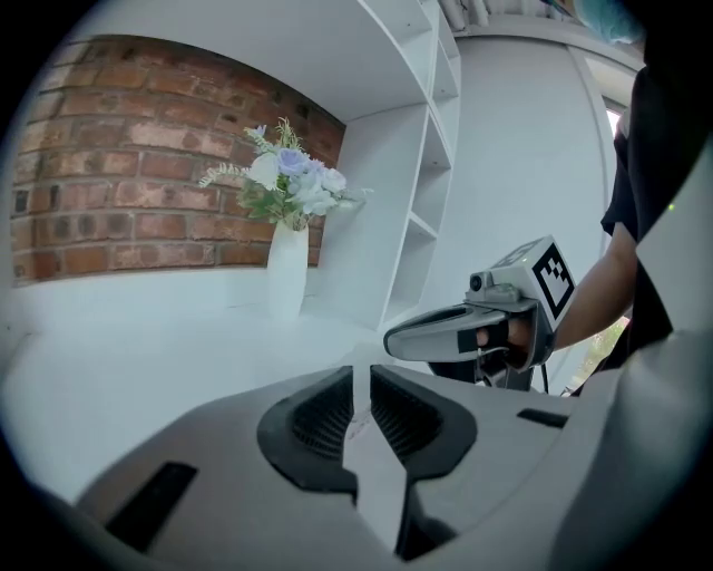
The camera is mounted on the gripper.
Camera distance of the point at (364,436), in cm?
13.7 cm

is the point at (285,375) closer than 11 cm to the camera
no

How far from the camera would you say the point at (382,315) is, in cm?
35.0 cm

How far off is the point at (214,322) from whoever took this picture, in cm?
24.1 cm

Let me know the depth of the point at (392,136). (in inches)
11.5 in

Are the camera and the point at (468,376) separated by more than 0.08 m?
yes

